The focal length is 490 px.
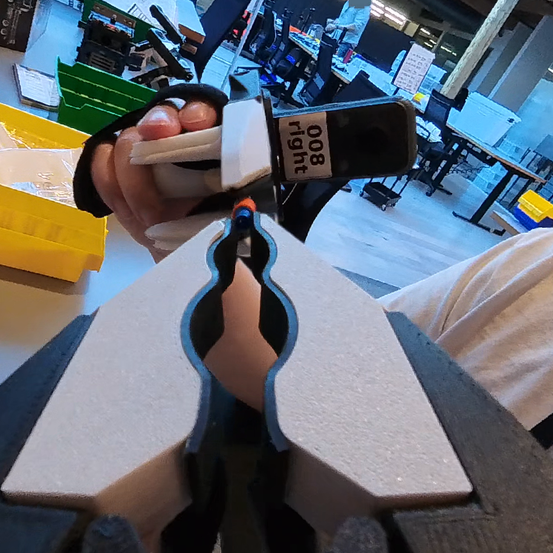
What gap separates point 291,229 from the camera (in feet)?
4.695

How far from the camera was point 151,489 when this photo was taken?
68 millimetres

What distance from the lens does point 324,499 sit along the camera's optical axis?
69mm

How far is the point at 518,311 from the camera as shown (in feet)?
1.243

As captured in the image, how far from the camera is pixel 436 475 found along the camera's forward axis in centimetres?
6.9

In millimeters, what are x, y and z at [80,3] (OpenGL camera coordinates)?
(-712, 987, -1683)

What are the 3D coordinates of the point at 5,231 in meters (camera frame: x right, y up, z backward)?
(-0.283, 0.048, -0.487)

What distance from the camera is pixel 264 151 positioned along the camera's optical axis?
0.180 metres

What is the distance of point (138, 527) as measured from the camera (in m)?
0.070

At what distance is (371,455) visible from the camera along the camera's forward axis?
0.071 metres

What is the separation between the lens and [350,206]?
12.858 feet

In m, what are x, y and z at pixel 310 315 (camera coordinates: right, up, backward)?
(0.006, -0.007, -0.096)
